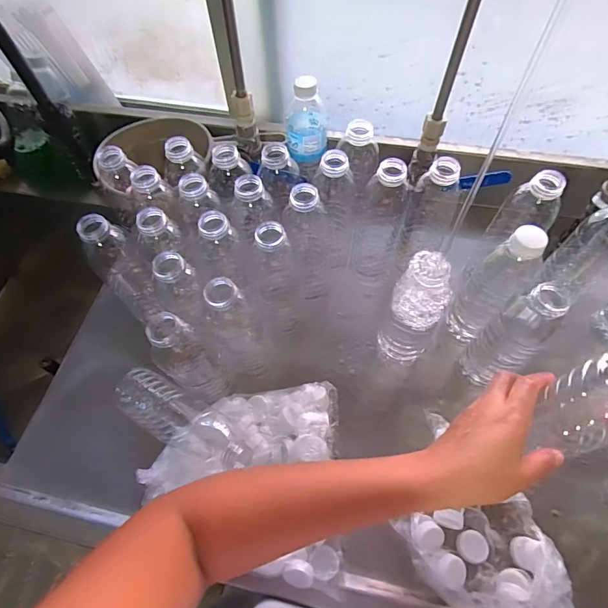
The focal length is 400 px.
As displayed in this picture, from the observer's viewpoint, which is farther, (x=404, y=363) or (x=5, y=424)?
(x=5, y=424)

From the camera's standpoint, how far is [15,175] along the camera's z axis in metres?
0.761

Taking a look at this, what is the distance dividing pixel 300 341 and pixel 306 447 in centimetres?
16.8

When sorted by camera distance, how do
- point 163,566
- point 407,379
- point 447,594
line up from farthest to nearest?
point 407,379
point 447,594
point 163,566

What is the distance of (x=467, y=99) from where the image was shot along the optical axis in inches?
24.94

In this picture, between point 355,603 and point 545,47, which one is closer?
point 355,603

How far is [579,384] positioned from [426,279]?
0.539 ft

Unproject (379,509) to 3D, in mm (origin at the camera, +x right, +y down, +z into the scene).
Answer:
(59, 160, 316)

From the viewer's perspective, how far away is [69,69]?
2.177ft

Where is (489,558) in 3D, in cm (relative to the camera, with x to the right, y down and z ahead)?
(20.3, 27.9, 44.5)

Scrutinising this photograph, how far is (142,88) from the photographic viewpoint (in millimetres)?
791

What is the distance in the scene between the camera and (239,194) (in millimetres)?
451

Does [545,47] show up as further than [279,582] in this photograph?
Yes

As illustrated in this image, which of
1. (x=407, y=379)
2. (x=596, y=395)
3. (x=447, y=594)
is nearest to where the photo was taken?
(x=596, y=395)

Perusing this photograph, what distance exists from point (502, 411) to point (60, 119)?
0.705m

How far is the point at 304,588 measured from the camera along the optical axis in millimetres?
420

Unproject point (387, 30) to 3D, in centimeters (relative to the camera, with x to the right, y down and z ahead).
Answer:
(12.3, -40.0, 58.8)

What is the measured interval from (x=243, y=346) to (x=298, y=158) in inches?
11.24

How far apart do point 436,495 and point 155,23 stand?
0.850 meters

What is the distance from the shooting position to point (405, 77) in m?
0.620

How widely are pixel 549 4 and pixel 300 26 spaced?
0.335 metres

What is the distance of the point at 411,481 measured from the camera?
0.319 m

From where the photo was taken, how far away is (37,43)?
61.2cm
